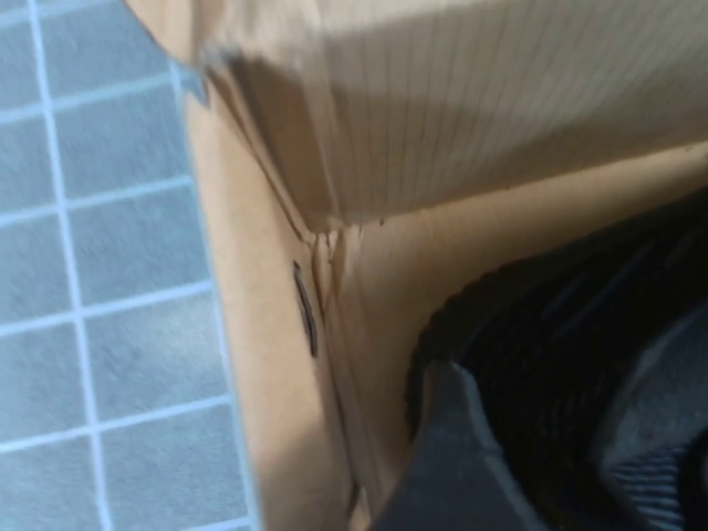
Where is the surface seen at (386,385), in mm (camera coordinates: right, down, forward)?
(12, 35, 221)

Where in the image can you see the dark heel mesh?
[543, 377]

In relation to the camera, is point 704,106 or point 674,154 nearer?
point 704,106

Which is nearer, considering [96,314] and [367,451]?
[367,451]

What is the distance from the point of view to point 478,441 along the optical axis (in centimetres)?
8.5

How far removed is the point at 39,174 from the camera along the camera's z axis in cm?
25.0

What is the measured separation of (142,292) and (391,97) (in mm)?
133

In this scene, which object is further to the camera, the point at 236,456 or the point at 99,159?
the point at 99,159

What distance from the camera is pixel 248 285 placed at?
0.110m

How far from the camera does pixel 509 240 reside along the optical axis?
0.744 ft

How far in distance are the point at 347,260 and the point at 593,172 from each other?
0.289 ft

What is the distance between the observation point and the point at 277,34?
11.7 centimetres

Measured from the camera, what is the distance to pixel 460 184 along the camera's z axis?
212mm

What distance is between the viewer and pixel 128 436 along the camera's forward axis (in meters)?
0.230

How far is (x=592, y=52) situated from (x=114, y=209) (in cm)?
17.3

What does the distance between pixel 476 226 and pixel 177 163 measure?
11.1 centimetres

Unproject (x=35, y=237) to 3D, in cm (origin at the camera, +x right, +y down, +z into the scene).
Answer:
(-11.4, -1.6, 24.5)

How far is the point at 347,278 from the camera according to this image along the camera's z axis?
0.229m
